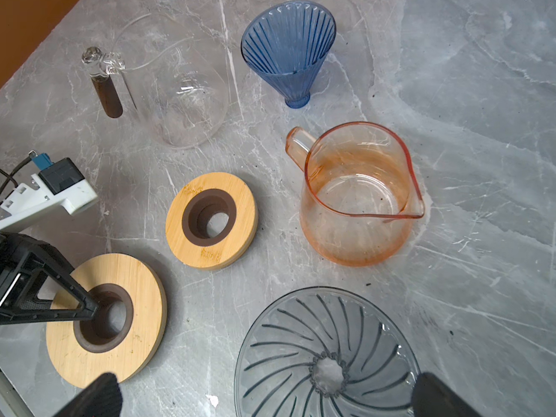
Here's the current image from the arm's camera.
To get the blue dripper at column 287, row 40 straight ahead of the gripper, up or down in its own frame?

up

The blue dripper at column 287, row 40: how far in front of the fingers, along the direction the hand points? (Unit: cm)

about 31.4 centimeters

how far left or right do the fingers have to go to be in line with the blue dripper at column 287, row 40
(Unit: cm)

2.3 centimeters to the right

